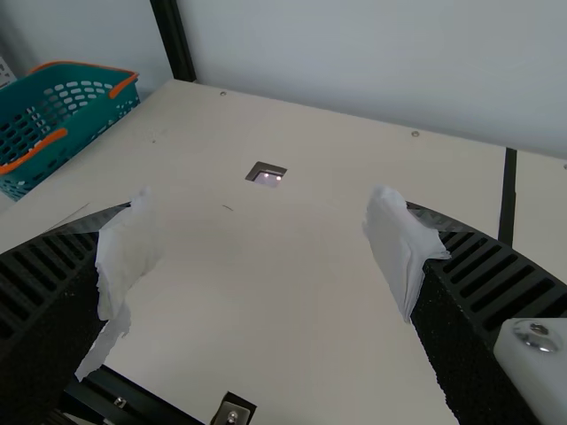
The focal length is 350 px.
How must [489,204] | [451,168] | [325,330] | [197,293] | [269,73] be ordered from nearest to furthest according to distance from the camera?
[325,330] → [197,293] → [489,204] → [451,168] → [269,73]

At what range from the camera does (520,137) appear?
0.646 metres

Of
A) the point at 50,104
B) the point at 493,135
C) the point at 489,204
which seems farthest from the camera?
the point at 50,104

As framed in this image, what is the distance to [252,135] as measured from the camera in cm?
70.3

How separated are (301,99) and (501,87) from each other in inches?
15.66

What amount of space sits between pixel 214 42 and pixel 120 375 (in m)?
0.709

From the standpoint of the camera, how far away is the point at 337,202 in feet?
1.886

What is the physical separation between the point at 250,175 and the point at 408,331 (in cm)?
36.5

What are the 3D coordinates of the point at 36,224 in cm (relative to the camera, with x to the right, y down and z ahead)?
(-42.8, 2.1, 59.4)

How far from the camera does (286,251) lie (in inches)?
20.59

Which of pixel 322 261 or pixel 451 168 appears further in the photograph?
pixel 451 168

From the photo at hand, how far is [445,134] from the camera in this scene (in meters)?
0.706

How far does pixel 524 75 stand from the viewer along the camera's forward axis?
578 mm

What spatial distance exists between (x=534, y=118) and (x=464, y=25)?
0.692 ft

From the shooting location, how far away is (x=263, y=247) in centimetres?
53.0

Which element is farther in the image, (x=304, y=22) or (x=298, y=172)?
(x=304, y=22)

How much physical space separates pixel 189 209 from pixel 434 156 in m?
0.446

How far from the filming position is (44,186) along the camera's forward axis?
654 mm

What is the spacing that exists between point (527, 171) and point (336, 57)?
41.1 cm

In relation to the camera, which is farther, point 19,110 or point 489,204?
point 19,110

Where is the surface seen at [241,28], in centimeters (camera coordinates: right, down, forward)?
(-9.3, -39.9, 75.1)

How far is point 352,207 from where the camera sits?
566 mm

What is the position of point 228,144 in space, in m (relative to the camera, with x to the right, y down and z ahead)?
(-0.111, -0.134, 0.691)
